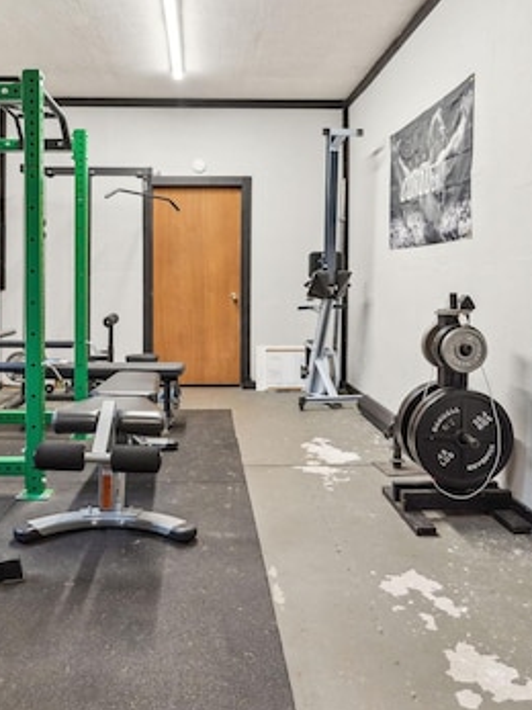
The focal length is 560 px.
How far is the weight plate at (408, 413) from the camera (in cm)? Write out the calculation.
Opposite edges: (431, 381), (399, 459)
Actual size ≈ 40.6 cm
Size in the image = √((431 - 399)² + (459 - 381)²) = 84 px
Distance from the camera = focal length × actual size / size in the image = 560 × 40.6 / 84 = 270.7 cm
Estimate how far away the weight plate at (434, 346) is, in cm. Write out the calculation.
Opposite edges: (441, 324), (432, 365)
Actual size ≈ 20.4 cm
Size in the image = √((441 - 432)² + (365 - 324)²) = 42 px
Distance from the camera = focal length × actual size / size in the image = 560 × 20.4 / 42 = 272.0 cm
